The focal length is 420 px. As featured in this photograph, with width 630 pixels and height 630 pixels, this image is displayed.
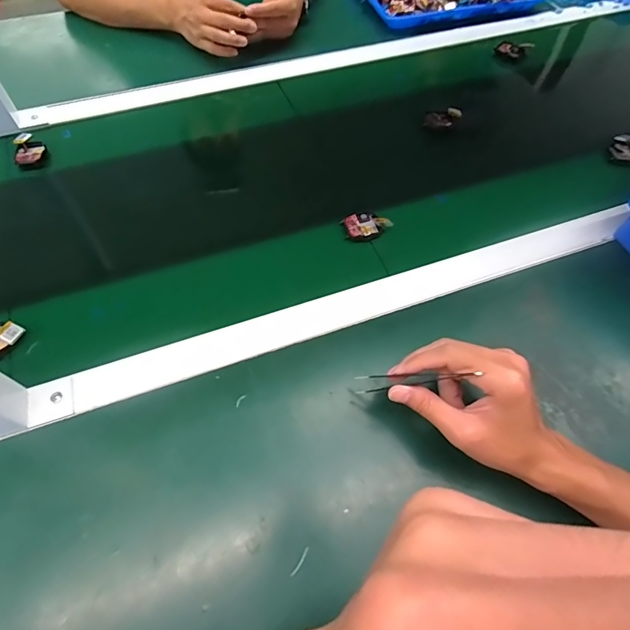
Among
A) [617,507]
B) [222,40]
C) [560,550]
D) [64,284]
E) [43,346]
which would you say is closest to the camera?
[560,550]

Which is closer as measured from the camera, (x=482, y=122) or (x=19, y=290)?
(x=19, y=290)

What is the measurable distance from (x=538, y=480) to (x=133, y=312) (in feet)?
1.364

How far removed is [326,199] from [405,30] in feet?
1.103

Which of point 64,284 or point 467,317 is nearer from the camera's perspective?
point 467,317

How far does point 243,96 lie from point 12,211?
46.0 centimetres

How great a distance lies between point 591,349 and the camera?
469mm

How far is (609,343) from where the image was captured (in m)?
0.474

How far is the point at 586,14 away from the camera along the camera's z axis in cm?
80.2

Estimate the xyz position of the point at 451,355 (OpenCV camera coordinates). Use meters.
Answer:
(0.105, 0.030, 0.337)

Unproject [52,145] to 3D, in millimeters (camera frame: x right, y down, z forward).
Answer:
(-372, -240, 544)

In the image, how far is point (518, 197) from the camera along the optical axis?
0.540 meters

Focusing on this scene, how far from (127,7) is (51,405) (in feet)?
2.199

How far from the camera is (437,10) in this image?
0.727 m

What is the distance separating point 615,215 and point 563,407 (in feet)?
0.879

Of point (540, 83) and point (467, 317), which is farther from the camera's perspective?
point (540, 83)

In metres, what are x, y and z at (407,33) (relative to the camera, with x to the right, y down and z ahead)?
(0.168, -0.520, 0.738)

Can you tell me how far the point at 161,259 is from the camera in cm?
93.6

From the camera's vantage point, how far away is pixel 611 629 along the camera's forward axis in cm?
6.7

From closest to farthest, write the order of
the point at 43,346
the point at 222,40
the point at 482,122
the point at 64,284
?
the point at 43,346, the point at 222,40, the point at 64,284, the point at 482,122

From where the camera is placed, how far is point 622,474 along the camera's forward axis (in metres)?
0.360

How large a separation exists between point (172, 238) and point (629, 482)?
34.14 inches

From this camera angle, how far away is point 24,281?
0.775 metres
